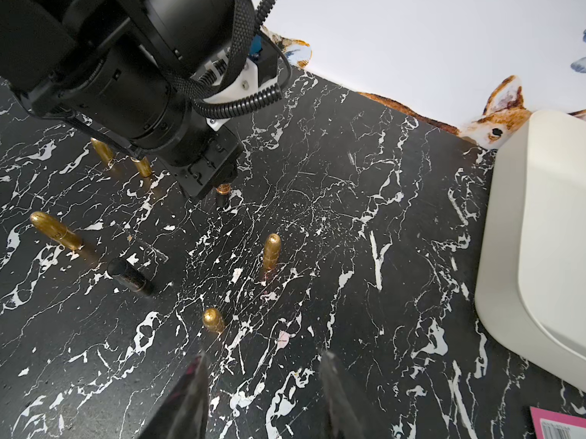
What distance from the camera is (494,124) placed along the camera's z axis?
49.6 centimetres

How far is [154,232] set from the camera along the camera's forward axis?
1.092 ft

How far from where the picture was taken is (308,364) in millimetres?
294

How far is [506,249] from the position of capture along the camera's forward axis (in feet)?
1.09

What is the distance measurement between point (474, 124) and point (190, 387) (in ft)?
1.97

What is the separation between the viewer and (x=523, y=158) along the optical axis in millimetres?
391

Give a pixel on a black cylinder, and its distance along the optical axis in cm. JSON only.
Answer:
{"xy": [128, 277], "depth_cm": 24.1}

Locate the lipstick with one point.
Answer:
(223,190)

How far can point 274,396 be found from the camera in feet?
0.23

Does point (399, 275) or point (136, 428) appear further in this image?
point (399, 275)

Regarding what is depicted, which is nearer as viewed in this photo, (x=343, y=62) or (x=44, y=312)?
(x=44, y=312)

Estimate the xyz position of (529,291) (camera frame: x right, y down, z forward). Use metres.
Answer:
(0.315, 0.091, 0.381)

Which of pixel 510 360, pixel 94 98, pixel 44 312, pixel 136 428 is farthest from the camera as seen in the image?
pixel 510 360

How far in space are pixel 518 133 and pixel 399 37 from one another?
9.29 inches

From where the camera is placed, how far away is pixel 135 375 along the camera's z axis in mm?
259

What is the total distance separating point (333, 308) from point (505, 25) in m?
0.45

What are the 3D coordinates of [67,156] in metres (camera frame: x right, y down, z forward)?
(-0.349, -0.090, 0.362)

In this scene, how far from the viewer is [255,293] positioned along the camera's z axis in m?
0.32

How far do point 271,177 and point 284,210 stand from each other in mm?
59
